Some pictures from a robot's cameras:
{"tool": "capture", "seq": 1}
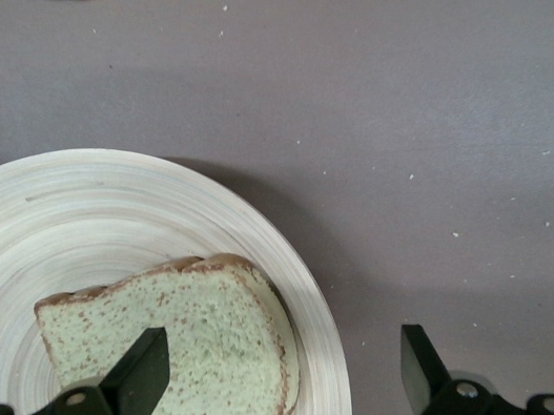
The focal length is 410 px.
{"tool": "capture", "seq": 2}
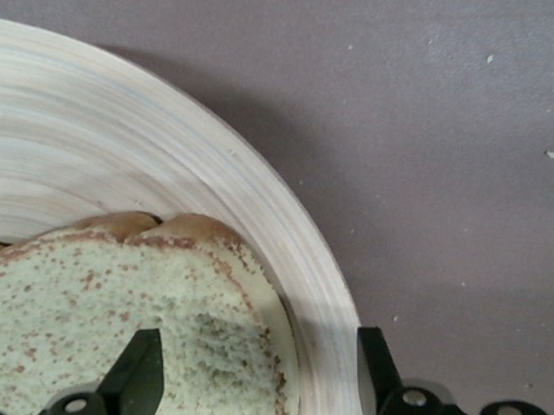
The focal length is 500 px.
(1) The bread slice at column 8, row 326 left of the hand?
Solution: Yes
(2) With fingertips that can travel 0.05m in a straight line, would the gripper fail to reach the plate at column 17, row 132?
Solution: Yes
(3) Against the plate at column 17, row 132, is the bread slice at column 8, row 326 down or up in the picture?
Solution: Down
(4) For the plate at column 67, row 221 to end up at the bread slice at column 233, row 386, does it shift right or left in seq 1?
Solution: Right
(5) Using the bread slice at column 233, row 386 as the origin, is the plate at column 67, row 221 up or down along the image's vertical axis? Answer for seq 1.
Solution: Up
